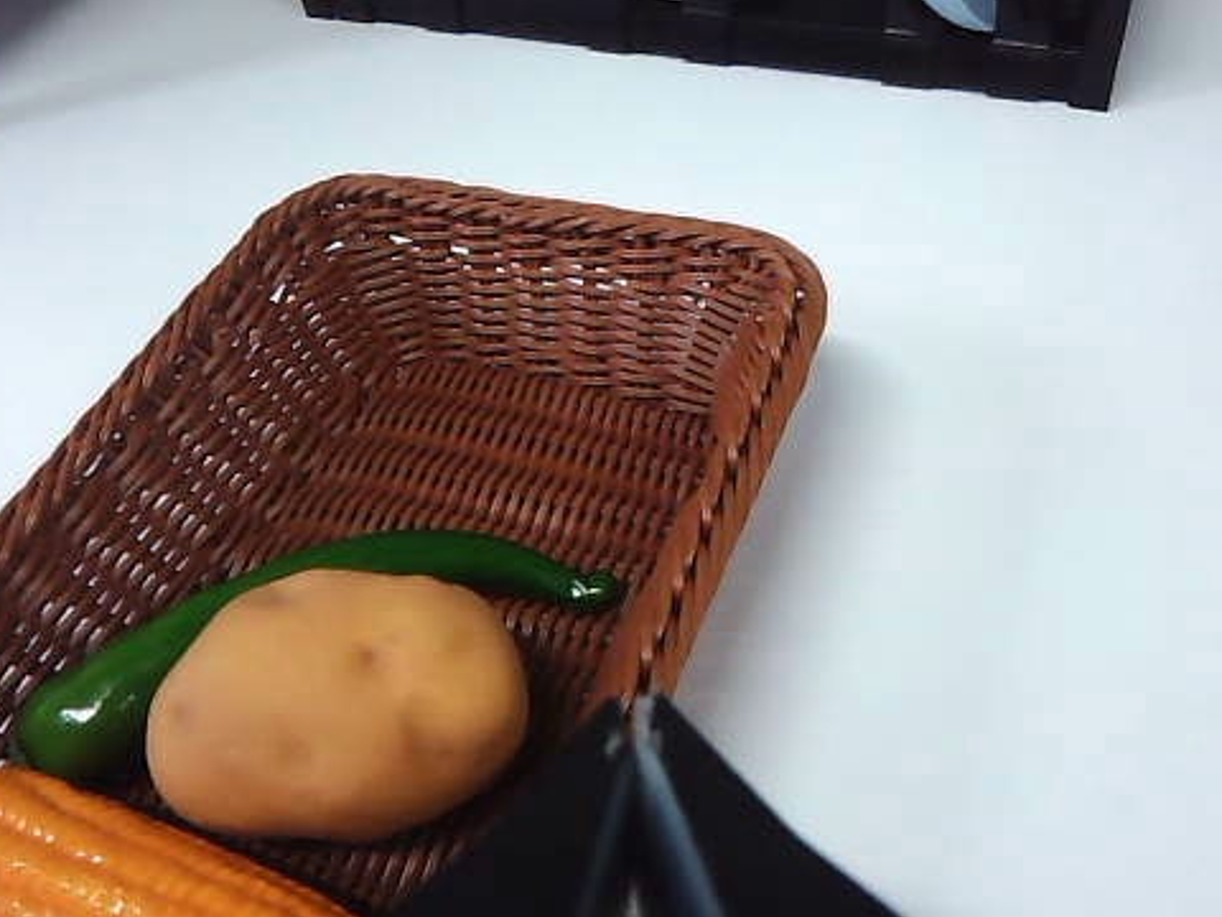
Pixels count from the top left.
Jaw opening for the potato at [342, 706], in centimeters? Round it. Just about 9 cm.
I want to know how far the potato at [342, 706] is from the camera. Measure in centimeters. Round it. The depth is 26 cm.
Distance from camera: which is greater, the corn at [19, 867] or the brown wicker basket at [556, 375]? The brown wicker basket lies farther out.
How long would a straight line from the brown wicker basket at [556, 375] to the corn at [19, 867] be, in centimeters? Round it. Looks like 22 cm.
